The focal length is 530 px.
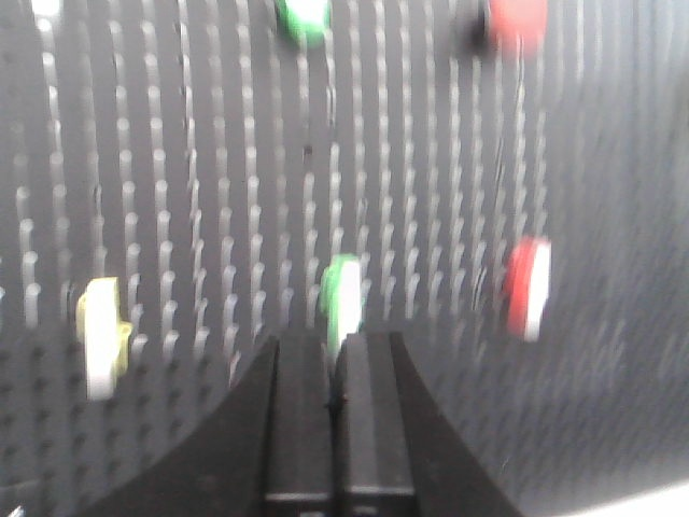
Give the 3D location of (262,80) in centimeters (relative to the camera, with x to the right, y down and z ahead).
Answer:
(-3.8, -8.4, 29.2)

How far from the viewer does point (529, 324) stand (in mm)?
356

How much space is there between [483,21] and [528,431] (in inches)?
10.63

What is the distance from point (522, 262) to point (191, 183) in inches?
8.57

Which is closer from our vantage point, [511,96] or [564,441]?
[511,96]

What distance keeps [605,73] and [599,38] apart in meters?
0.024

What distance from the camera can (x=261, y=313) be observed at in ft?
0.978

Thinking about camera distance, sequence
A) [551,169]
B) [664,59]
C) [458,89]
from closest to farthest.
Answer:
[458,89], [551,169], [664,59]

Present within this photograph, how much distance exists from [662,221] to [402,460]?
1.290 feet

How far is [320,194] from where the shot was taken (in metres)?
0.306

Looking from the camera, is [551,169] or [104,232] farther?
[551,169]

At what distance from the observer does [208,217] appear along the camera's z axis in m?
0.287

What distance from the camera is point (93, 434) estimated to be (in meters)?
0.275

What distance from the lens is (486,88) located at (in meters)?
0.338

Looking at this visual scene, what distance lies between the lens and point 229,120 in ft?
0.945

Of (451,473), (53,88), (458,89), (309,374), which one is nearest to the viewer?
(451,473)

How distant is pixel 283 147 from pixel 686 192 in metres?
0.307

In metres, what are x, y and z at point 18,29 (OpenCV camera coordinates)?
(-0.150, -0.098, 0.256)

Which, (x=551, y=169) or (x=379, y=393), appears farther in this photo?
(x=551, y=169)

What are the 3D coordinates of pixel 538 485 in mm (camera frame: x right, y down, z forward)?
(141, 171, 365)

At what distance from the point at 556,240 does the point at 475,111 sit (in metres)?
0.105

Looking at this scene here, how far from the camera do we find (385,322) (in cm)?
32.3

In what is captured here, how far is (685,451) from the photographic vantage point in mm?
407
